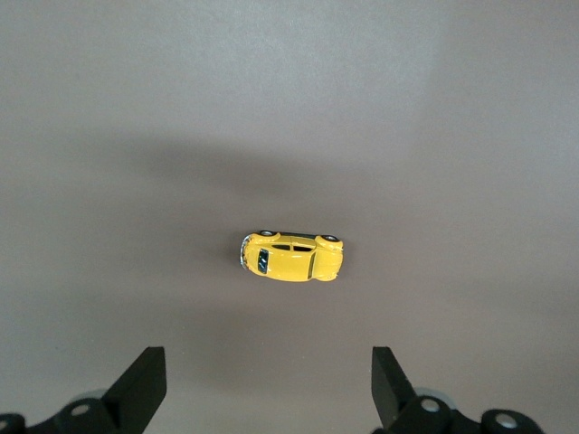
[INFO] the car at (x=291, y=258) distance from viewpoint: 35.4 cm
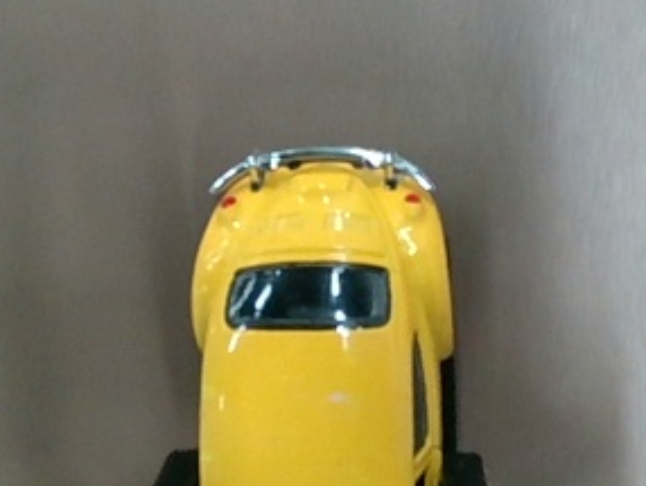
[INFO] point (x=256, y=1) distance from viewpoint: 16.5 cm
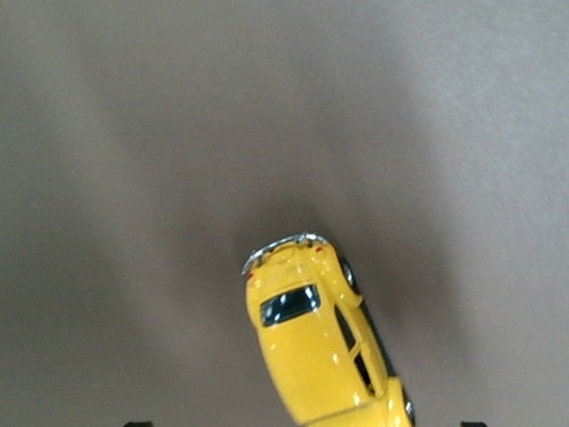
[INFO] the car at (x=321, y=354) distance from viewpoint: 20.2 cm
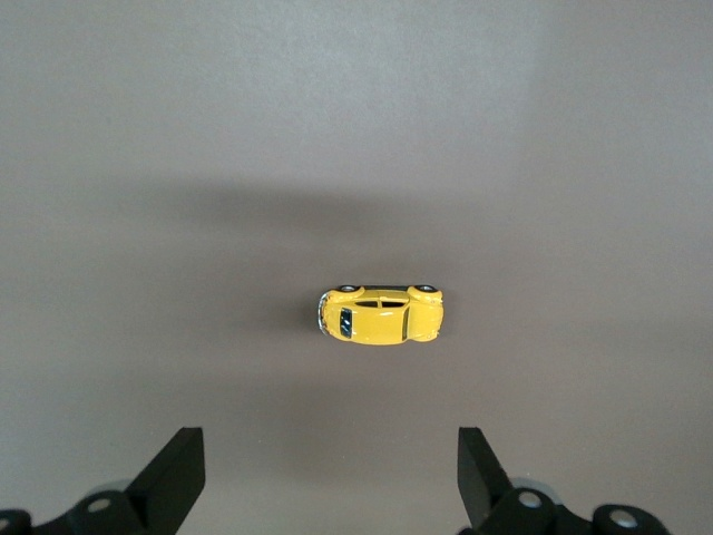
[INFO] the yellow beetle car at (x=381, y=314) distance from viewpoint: 35.5 cm
